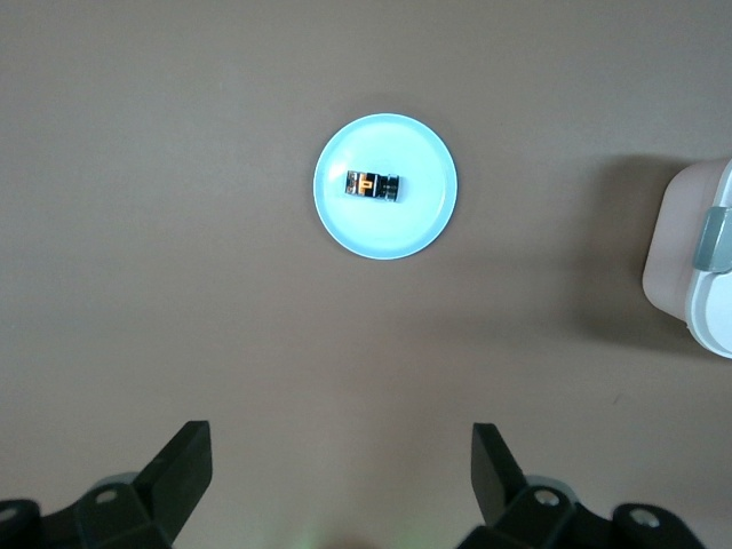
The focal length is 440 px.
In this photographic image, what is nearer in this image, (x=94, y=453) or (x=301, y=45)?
(x=301, y=45)

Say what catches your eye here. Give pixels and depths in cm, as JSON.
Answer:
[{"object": "switch", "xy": [374, 184], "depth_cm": 55.7}, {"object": "blue plate", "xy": [423, 217], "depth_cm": 59.1}]

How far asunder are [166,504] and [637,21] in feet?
2.276

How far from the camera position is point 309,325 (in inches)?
24.75

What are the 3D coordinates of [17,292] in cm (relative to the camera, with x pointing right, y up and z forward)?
(-50.6, -1.8, 63.2)

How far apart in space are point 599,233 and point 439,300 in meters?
0.232

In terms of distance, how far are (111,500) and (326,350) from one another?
53.5cm

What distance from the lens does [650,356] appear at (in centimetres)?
62.2

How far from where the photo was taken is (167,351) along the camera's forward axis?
0.642 meters

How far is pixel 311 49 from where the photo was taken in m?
0.564

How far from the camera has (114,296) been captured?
24.78 inches

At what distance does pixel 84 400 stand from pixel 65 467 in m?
0.117

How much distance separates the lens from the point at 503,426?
25.49 inches

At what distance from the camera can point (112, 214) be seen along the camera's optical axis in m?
0.609

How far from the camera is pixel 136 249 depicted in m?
0.616

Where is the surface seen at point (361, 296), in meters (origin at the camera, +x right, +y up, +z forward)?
(-0.011, -0.024, 0.619)

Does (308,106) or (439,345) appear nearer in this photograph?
(308,106)
